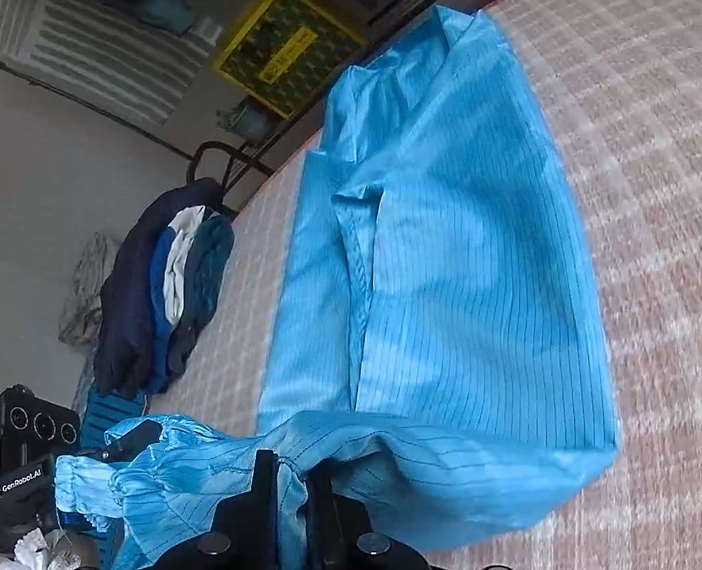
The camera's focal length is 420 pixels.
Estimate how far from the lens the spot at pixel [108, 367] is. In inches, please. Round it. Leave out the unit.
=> 24
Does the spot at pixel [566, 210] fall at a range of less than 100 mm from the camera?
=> No.
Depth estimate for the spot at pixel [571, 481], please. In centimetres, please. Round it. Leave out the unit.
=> 14
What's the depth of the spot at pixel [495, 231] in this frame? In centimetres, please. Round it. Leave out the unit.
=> 26
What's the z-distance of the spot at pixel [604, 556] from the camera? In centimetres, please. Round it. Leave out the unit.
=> 13
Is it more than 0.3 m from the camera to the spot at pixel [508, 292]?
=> No.
